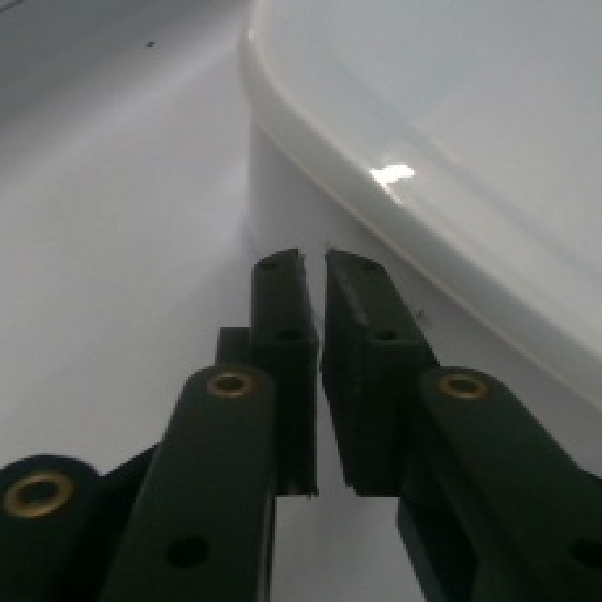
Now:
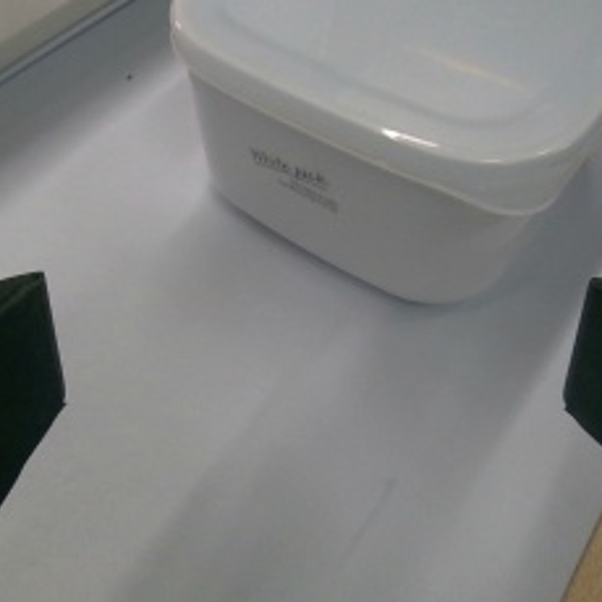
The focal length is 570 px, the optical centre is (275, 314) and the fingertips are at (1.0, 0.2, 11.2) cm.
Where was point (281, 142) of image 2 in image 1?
[372, 254]
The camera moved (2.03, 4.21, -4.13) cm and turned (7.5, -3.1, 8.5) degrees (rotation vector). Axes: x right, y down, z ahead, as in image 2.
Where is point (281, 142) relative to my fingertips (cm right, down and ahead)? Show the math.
Match in image 1: (372, 254)
Lens distortion: small
Without the rotation = (372, 254) rotated by (-7.5, 3.1, -8.5) degrees = (399, 312)
Parallax in y = 312 - 142 = 170 px
Pixels from centre = 312 - 314 = -2 px
Depth = (focal length * move down - pixels from centre * move ahead) / parallax = (570 * 4.21 - (-2) * (-4.13)) / 170 = (2399.7 - 8.26) / 170 = 2391.44 / 170 = 14.1 cm
Right of the camera = (x - centre x) * depth / focal length = (281 - 275) * 14.1 / 570 = 0.1 cm
Down from the camera = (y - centre y) * depth / focal length = (142 - 314) * 14.1 / 570 = -4.3 cm
From the fingertips = (right, down, depth) - fingertips = (0.1, -4.3, 14.1) - (1.0, 0.2, 11.2) = (-0.9, -4.5, 2.9) cm
If I closed now, would that point be between the fingertips? no
